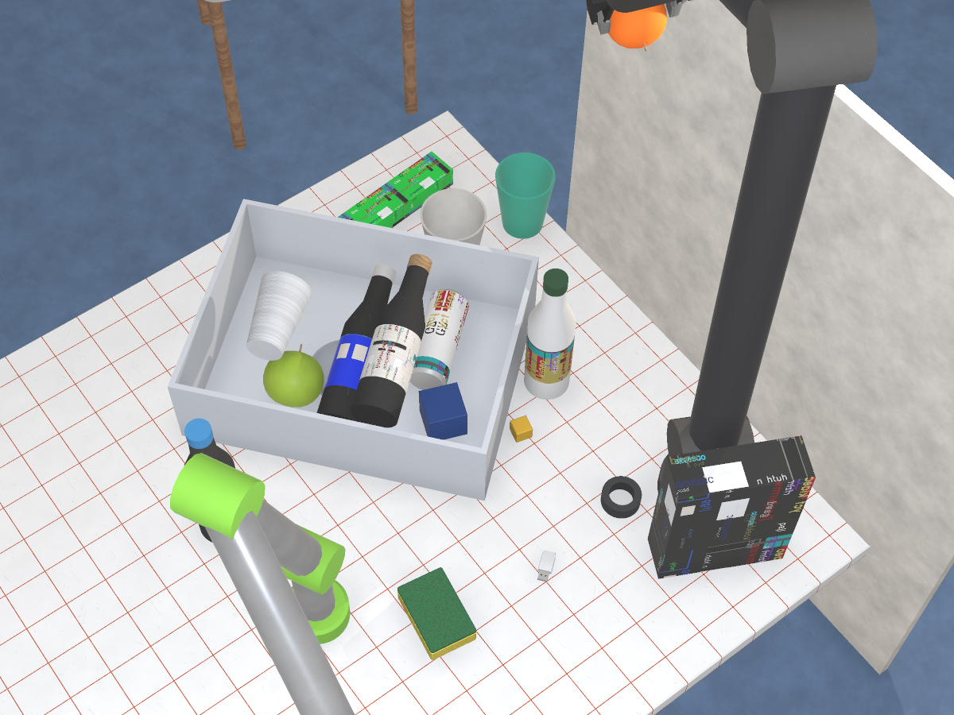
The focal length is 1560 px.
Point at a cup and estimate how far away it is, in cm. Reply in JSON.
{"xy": [277, 314], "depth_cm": 195.0}
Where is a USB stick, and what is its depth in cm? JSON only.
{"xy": [546, 565], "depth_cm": 191.0}
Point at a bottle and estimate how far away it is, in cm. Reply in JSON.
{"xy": [355, 346], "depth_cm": 197.8}
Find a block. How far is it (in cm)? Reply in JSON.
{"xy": [521, 428], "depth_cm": 199.7}
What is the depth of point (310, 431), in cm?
192.1
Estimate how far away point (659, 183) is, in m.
2.471
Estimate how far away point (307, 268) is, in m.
2.153
